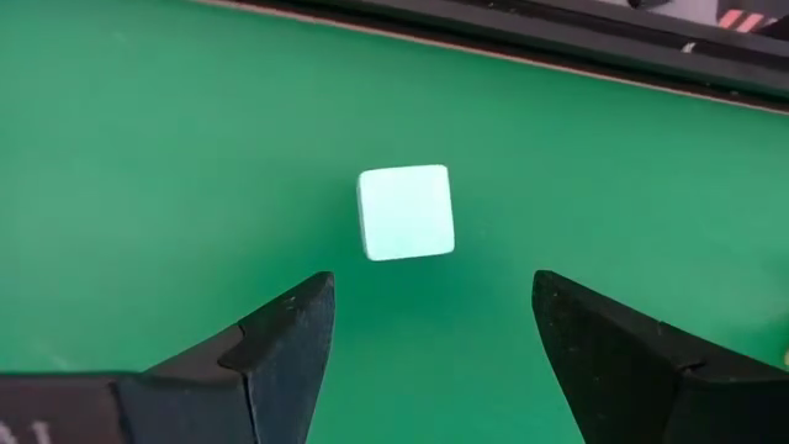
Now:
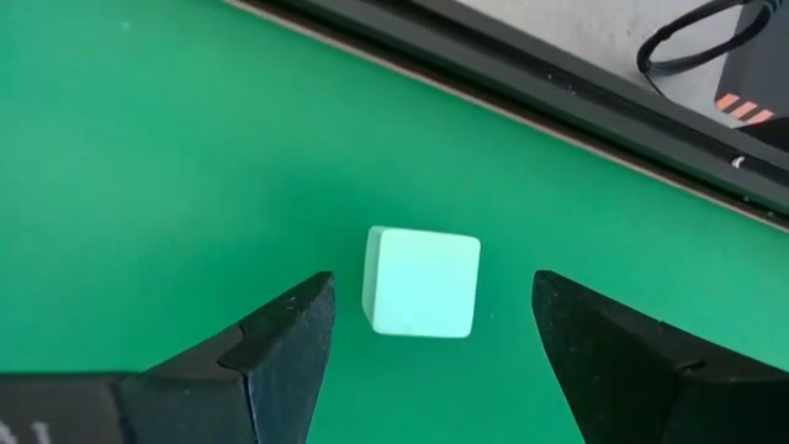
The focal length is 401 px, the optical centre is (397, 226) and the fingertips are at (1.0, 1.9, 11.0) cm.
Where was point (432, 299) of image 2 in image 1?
[413, 222]
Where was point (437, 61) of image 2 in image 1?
[393, 13]
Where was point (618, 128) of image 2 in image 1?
[567, 39]
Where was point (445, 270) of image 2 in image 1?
[419, 197]
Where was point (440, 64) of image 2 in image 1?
[399, 16]
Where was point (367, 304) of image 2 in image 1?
[362, 239]
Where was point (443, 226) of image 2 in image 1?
[417, 161]
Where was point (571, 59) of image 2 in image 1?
out of view
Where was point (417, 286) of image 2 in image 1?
[398, 214]
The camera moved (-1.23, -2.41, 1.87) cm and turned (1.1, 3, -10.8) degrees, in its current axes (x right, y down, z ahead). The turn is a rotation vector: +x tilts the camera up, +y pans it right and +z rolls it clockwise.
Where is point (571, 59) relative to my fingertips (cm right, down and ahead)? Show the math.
Match in image 1: out of view, so can't triangulate
Estimated depth ≈ 13.3 cm
Right of the camera = (x - centre x) × depth / focal length = (571 - 397) × 13.3 / 401 = 5.8 cm
Down from the camera = (y - centre y) × depth / focal length = (59 - 226) × 13.3 / 401 = -5.5 cm
Offset = (right, down, depth) - fingertips = (5.8, -5.5, 13.3) - (1.0, 1.9, 11.0) = (4.8, -7.4, 2.3) cm
Is that point where the fingertips would close? no
